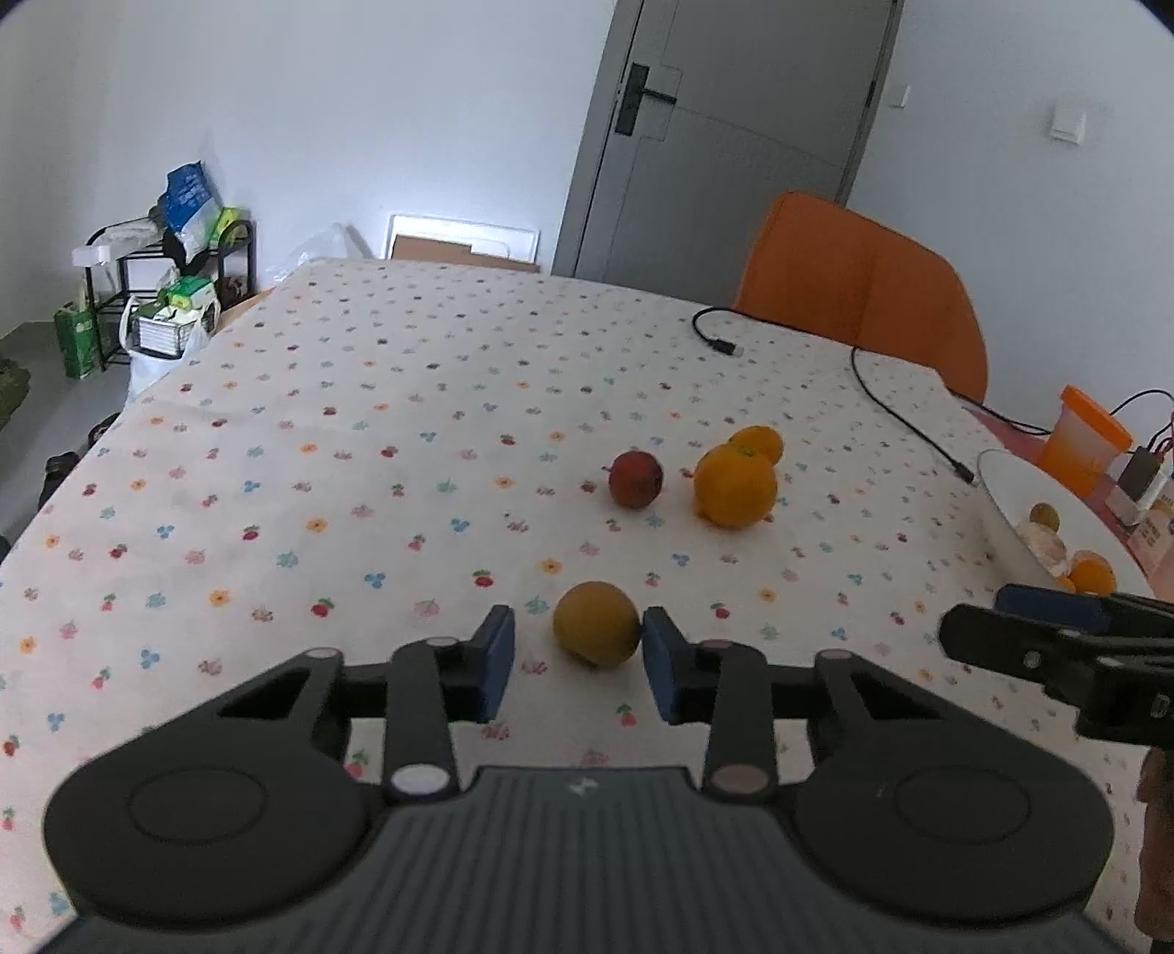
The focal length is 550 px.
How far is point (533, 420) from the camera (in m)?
0.28
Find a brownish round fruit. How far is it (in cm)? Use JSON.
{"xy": [637, 475], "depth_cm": 22.9}
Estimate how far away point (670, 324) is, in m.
0.44
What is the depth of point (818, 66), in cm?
120.9
